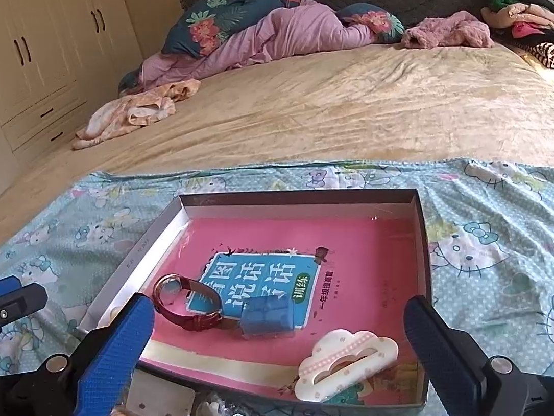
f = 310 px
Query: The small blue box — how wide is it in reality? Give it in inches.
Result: ~1.7 inches
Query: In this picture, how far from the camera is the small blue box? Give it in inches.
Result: ~9.4 inches
